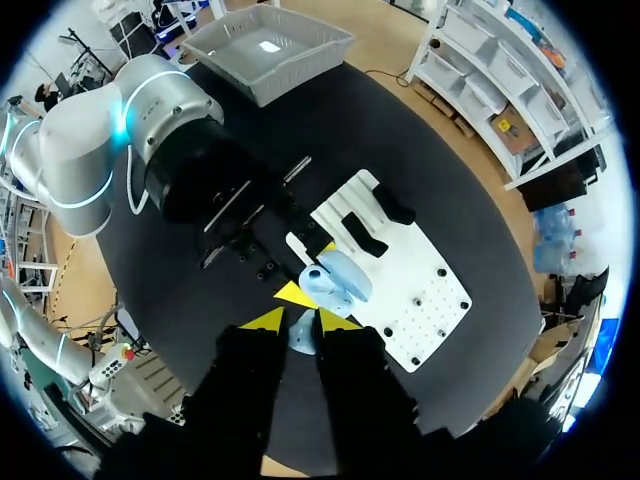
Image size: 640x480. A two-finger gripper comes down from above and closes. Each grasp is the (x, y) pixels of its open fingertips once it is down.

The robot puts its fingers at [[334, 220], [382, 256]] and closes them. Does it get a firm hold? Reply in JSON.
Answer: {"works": false, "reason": "blocked"}

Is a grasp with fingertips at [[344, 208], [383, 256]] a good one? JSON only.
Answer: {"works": true}

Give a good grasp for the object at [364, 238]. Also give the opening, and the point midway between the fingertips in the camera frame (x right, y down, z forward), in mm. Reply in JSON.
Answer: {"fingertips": [[343, 212], [378, 259]], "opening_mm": 79, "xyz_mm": [71, 4, 275]}

